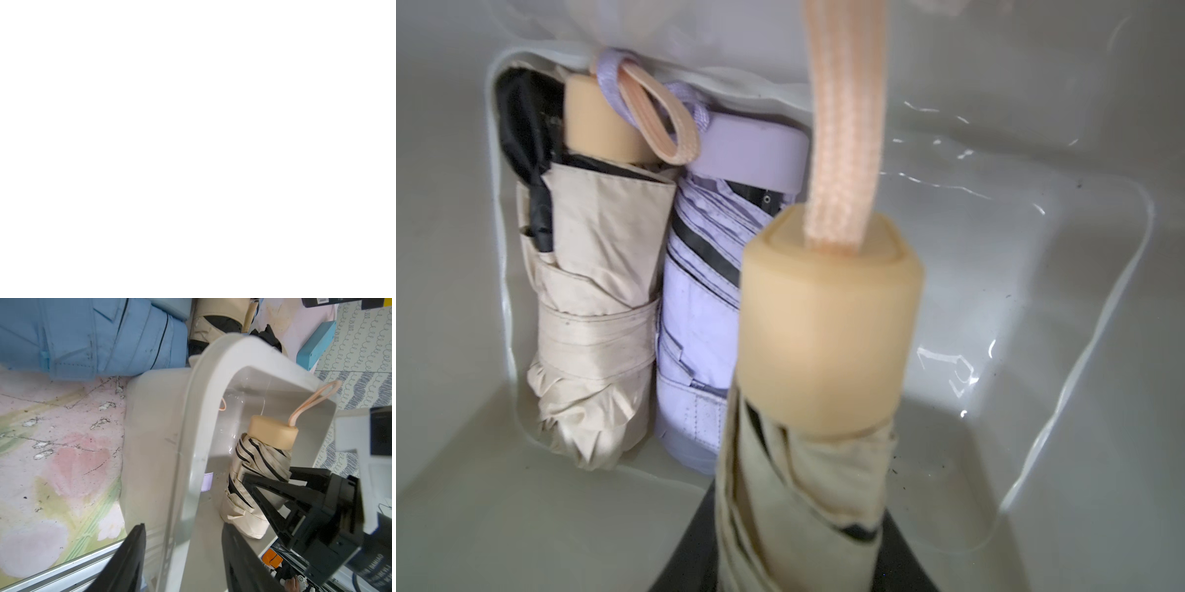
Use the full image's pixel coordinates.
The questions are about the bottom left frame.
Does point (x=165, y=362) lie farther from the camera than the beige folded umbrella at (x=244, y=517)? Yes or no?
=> no
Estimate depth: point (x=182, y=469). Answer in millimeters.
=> About 76mm from the camera.
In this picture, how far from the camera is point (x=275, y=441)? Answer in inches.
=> The depth is 7.7in.
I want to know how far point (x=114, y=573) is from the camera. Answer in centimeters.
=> The camera is 6.2cm from point (x=114, y=573).
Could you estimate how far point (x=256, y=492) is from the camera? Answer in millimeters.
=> That's 211mm.
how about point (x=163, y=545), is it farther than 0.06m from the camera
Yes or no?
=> yes
